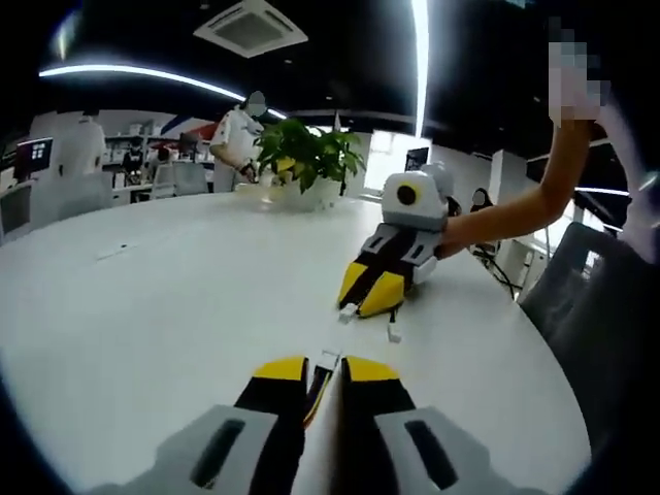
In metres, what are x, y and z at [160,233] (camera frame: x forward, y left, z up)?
(0.310, 0.308, 0.042)

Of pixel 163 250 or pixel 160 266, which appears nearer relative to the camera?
pixel 160 266

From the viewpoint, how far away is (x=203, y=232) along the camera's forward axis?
34.6 cm

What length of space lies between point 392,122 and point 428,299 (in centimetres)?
571.5

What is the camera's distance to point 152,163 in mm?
2769

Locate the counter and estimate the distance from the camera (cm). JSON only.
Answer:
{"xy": [155, 299], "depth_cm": 14.6}

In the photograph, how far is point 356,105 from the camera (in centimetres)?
408.6

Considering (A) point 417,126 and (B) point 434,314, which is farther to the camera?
(A) point 417,126

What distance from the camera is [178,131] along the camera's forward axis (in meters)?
4.041

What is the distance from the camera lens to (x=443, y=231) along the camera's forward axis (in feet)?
0.813

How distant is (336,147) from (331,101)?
15.560ft

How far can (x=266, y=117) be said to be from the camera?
4858 mm

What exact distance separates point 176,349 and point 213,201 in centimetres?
75.6

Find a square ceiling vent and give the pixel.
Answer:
[251, 26]

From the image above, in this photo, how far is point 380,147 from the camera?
5058 mm

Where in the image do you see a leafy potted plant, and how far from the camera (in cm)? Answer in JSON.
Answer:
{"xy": [307, 155], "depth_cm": 59.7}

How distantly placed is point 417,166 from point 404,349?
306.3cm

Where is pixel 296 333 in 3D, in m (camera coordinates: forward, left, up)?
(0.151, 0.023, -0.056)

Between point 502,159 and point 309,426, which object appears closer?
point 309,426

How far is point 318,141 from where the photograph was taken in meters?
0.595
